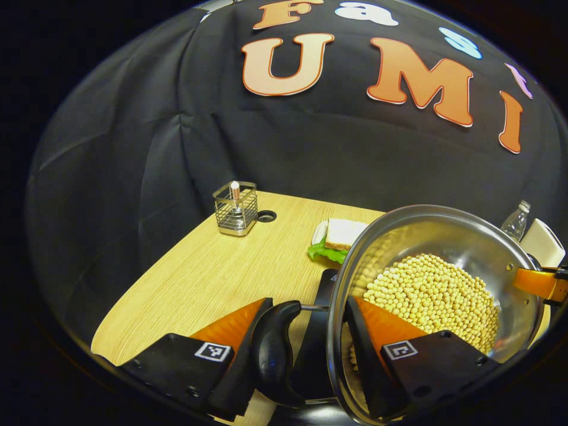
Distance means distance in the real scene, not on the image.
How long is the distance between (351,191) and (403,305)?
0.478 meters

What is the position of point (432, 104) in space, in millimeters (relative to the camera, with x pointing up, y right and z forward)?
(343, 391, 299)

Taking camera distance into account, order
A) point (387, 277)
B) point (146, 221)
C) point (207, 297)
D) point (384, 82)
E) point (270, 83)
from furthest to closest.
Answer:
point (146, 221), point (270, 83), point (384, 82), point (207, 297), point (387, 277)

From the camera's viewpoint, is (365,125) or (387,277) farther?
(365,125)

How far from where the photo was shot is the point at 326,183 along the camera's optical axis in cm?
58.5

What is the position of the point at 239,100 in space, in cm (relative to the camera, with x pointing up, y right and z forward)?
(42.6, -16.2, 51.0)

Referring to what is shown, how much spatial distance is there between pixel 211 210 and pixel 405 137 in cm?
74.3

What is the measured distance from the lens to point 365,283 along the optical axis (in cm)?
16.5

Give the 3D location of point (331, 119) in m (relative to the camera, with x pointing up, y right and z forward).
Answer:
(0.300, 0.127, 0.457)

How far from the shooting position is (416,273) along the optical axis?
0.166 metres

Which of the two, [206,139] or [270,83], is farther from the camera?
[206,139]

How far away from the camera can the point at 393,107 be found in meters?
0.365

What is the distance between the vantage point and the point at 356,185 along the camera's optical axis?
0.547m

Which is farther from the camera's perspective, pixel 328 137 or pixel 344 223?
pixel 328 137

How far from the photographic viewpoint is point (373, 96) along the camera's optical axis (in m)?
0.366

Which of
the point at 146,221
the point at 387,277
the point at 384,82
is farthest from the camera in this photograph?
the point at 146,221

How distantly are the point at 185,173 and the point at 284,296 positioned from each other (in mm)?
604

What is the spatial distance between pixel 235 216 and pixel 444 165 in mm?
601

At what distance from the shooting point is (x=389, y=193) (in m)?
0.517

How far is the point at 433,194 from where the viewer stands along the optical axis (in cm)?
45.1

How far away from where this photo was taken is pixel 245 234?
414 mm

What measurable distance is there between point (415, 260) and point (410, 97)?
0.479 m

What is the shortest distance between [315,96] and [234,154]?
37.3cm
